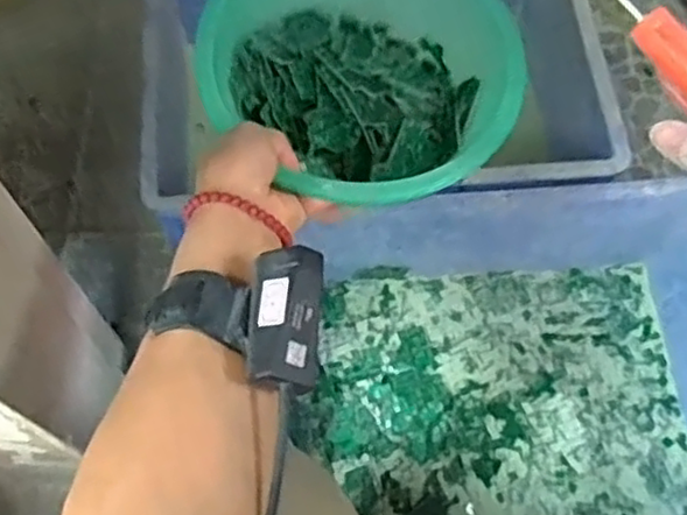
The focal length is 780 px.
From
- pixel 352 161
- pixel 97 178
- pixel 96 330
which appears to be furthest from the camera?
pixel 97 178

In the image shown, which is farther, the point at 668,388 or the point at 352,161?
the point at 668,388

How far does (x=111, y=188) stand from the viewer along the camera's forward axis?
98.5 centimetres

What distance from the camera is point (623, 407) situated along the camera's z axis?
2.706 ft

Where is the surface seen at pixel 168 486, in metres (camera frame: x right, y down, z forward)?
(-0.078, 0.102, 0.340)

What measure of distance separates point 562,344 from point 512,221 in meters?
0.162

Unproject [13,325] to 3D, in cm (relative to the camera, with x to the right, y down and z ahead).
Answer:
(-22.6, 4.7, 51.8)

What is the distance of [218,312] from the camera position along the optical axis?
39.8 cm

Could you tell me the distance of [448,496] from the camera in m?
0.780

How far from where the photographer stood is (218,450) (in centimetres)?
36.2

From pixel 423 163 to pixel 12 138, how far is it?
0.653 meters

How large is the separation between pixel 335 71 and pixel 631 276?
1.569 feet

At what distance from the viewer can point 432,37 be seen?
636mm

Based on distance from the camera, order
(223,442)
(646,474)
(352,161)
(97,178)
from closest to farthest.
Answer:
(223,442) → (352,161) → (646,474) → (97,178)

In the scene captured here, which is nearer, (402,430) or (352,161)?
(352,161)

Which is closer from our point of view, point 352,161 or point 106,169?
point 352,161

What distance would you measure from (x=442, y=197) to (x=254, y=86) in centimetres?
23.2

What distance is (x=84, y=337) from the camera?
67.1 cm

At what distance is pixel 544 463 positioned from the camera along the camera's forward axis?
79.6 cm

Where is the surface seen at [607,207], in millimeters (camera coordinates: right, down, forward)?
(249, -46, 767)

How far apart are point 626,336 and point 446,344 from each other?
194 mm

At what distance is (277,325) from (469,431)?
0.477 metres

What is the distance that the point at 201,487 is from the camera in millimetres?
347
